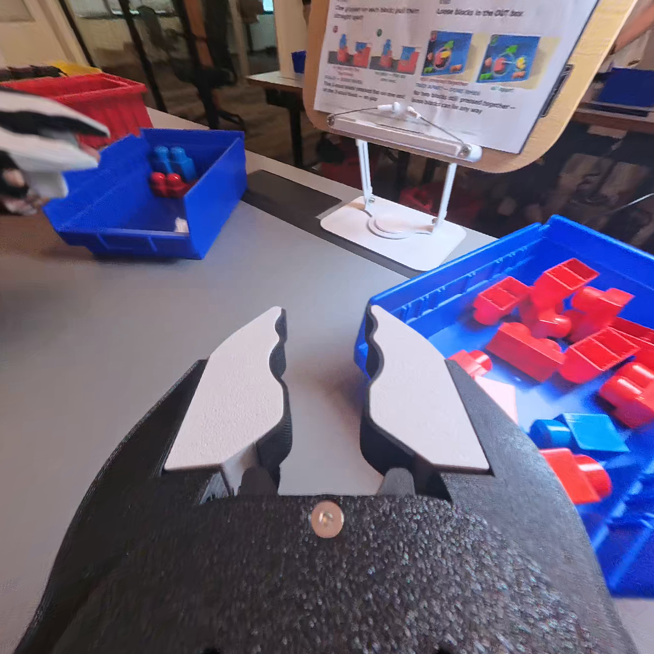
Operator: How far off is the spot at x=196, y=20 from whoever took this picture? A rough figure will do.
Robot: 263cm
Operator: is the camera less than 9cm away from the spot at x=468, y=442
Robot: Yes
Operator: Range to the spot at x=290, y=160? A rough figure will do.
Robot: 273cm
Operator: Depth of the spot at x=601, y=123 from the viewer? A rough figure will do.
Robot: 101cm
Operator: how far is the spot at x=290, y=160 from the spot at x=70, y=426 in real life
A rough figure will do.
Robot: 303cm
